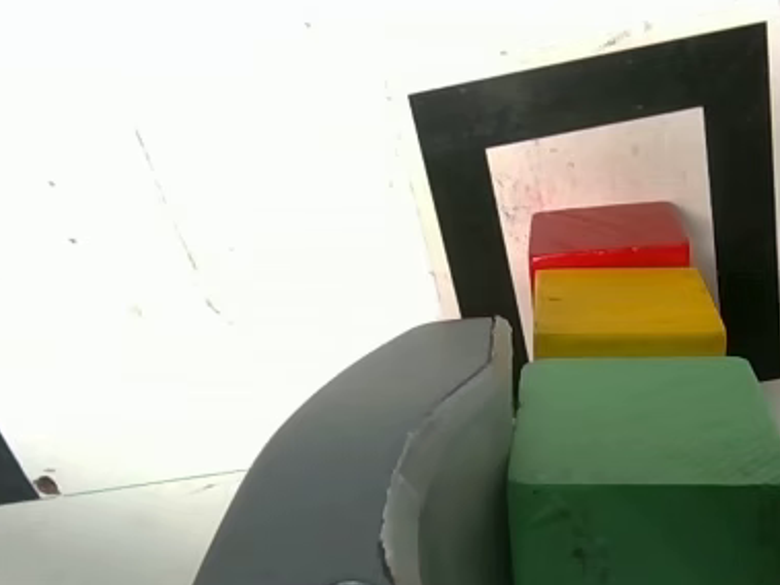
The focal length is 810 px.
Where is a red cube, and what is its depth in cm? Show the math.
Position in the image: (636, 235)
Edge pixels: (529, 249), (684, 230)
Size in pixels = √((684 - 529)² + (249 - 230)²) = 156 px
Physical size ≈ 4.0 cm
Distance = focal length × physical size / size in pixels = 810 × 4.0 / 156 = 20.8 cm
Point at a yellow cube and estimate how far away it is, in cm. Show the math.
Position in the image: (591, 310)
Edge pixels: (536, 313), (717, 311)
Size in pixels = √((717 - 536)² + (313 - 311)²) = 181 px
Physical size ≈ 3.9 cm
Distance = focal length × physical size / size in pixels = 810 × 3.9 / 181 = 17.5 cm
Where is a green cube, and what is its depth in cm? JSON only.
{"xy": [651, 493], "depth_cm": 10.9}
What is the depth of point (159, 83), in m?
0.222
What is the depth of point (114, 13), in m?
0.214
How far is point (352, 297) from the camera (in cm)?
25.0
